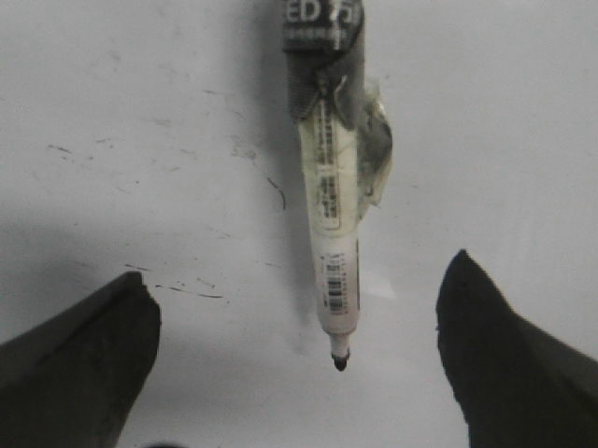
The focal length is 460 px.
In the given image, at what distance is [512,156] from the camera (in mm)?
149

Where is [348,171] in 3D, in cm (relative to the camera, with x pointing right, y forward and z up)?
(1.4, 12.8, 0.9)

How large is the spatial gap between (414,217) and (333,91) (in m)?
0.06

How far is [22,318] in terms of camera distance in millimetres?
186

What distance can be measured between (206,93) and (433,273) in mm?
102

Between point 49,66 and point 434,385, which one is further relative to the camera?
point 434,385

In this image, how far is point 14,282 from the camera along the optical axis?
0.18 metres

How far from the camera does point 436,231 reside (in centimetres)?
16.2

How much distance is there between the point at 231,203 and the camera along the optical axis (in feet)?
0.53

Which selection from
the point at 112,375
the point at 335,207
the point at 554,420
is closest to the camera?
the point at 554,420

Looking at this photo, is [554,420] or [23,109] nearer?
[554,420]

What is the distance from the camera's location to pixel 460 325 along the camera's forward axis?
0.332ft

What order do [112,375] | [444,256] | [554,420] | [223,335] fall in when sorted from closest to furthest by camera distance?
[554,420], [112,375], [444,256], [223,335]

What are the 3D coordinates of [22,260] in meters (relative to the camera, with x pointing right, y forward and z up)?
(-0.104, 0.174, -0.022)

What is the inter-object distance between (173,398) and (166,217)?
88 millimetres

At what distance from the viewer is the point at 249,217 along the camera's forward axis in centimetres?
16.3

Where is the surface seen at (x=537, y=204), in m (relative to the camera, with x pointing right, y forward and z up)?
(0.080, 0.156, -0.001)

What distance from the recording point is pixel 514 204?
157 mm

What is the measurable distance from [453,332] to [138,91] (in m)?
0.12

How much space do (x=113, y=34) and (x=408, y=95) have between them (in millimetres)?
91

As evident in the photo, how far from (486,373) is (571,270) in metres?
0.10

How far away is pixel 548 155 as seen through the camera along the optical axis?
149 mm
